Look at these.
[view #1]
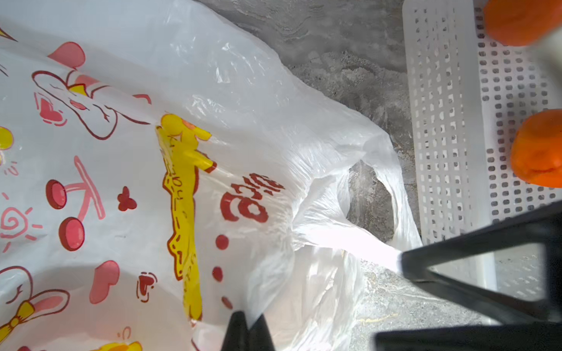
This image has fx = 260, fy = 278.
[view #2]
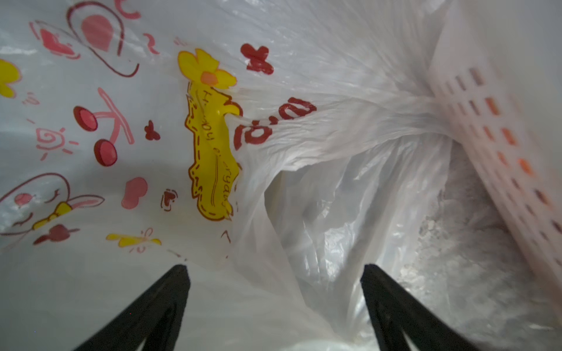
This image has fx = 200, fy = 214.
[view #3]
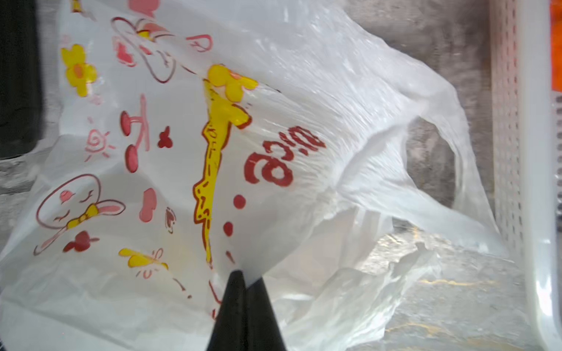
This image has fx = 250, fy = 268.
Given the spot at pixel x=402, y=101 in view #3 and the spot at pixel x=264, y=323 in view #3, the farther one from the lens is the spot at pixel x=402, y=101 in view #3.
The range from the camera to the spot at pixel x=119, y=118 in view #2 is 18.1 cm.
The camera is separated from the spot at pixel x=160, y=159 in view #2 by 17.7 cm.
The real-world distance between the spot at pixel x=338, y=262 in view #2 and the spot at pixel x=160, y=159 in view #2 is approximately 16.9 cm.
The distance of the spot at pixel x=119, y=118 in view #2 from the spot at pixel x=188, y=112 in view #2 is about 7.6 cm.
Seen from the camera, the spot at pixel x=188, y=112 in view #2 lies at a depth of 16.2 cm.
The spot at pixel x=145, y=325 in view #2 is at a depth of 6.8 cm.
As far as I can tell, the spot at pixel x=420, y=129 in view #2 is 12.3 cm from the camera.
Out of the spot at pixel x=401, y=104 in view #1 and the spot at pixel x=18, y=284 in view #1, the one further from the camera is the spot at pixel x=401, y=104 in view #1.
